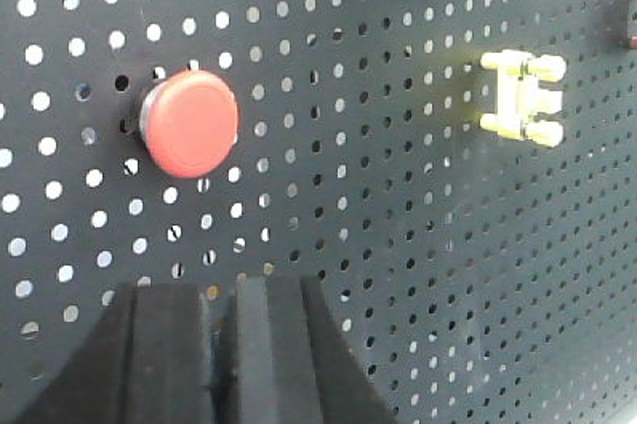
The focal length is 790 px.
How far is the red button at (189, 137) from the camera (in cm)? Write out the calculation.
Physical size ≈ 3.7 cm
Endpoints: (189, 71), (189, 176)
Size in the image = 176 - 71 = 105 px
Depth = focal length · physical size / size in the image = 790 · 3.7 / 105 = 27.8 cm
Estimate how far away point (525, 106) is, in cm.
38.4
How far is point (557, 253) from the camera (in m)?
0.49
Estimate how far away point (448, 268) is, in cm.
42.6
